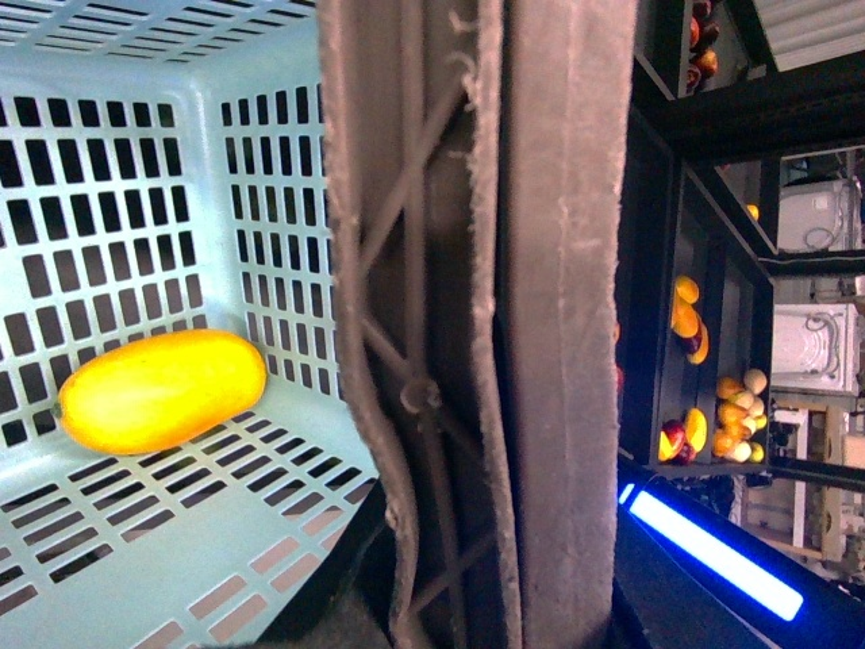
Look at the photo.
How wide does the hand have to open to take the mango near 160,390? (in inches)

2.4

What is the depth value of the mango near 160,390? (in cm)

28.3

